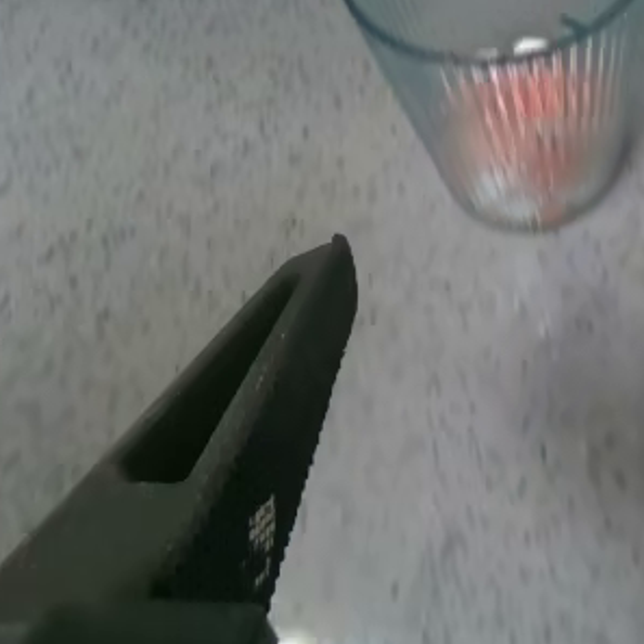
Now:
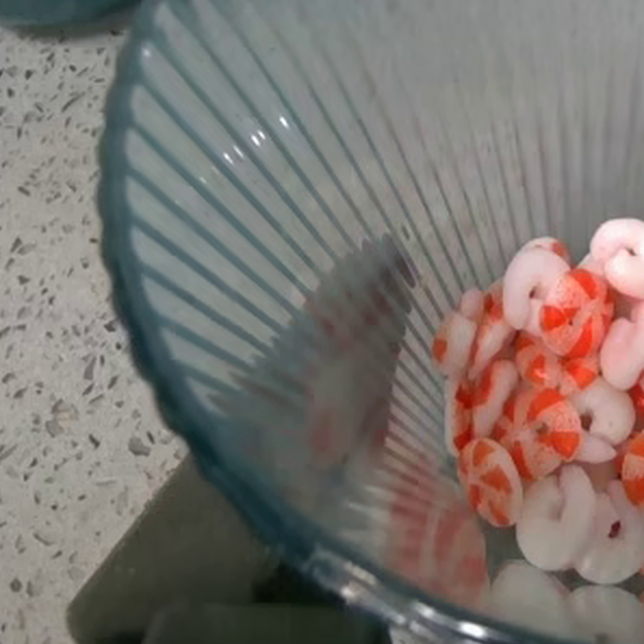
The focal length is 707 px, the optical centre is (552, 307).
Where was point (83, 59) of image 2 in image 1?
out of view
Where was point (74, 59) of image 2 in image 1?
out of view
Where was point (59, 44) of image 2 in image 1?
out of view
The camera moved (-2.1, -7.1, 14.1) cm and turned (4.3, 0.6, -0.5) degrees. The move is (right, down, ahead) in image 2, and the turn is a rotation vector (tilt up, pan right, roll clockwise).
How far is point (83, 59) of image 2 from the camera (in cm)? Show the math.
Match in image 1: out of view, so can't triangulate
Estimated depth ≈ 19.4 cm
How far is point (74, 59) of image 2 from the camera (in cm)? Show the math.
Match in image 1: out of view, so can't triangulate
Estimated depth ≈ 19.4 cm
